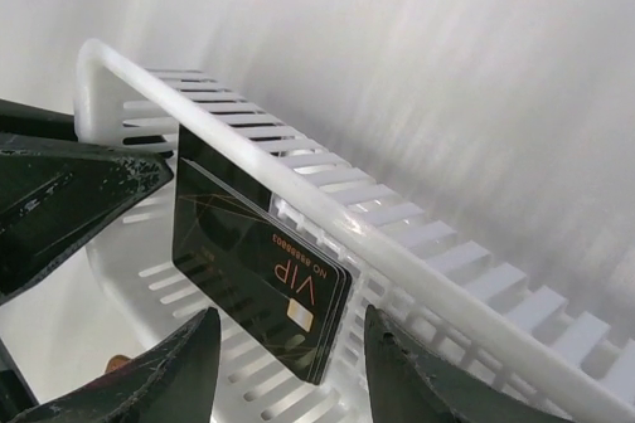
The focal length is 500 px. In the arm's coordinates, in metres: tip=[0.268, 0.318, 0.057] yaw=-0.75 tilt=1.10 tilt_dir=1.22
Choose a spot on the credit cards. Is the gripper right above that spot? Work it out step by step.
Credit cards: at (261, 268)
Where the gripper would land: (325, 318)
Gap right in the image ≈ -0.025 m
Gap up in the image ≈ 0.016 m
Image right, in the arm's axes = (cos(yaw), sin(yaw)) = (cos(-0.75), sin(-0.75)) = (0.732, -0.682)
Image up, in the arm's axes = (-sin(yaw), cos(yaw)) = (0.682, 0.732)
Move = gap right · image right + gap up · image up = -0.025 · (0.732, -0.682) + 0.016 · (0.682, 0.732) = (-0.007, 0.029) m
New position = tip + move = (0.268, 0.318) + (-0.007, 0.029) = (0.261, 0.347) m
Length of the move = √((-0.007)² + 0.029²) = 0.030 m
Lined up (within 0.02 m)? 0.030 ≥ 0.02, so no
